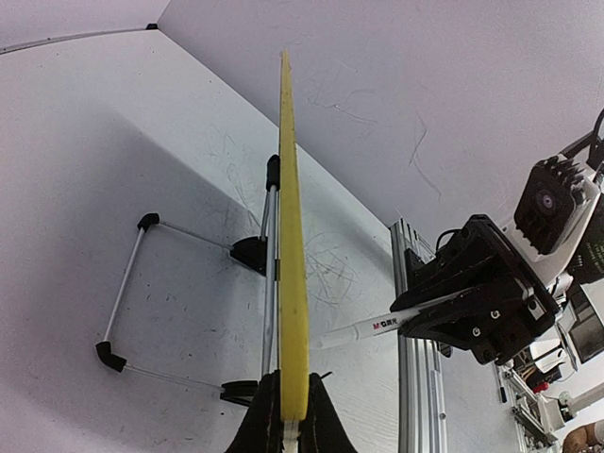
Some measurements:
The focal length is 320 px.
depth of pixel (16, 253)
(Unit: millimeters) That's 182 millimeters.
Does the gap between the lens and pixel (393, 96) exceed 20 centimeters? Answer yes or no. yes
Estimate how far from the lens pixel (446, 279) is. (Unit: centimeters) 17.5 centimeters, roughly.
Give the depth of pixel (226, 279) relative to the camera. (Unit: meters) Approximately 0.321 meters.
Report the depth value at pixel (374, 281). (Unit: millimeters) 528 millimeters from the camera.
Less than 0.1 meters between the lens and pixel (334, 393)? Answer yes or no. no
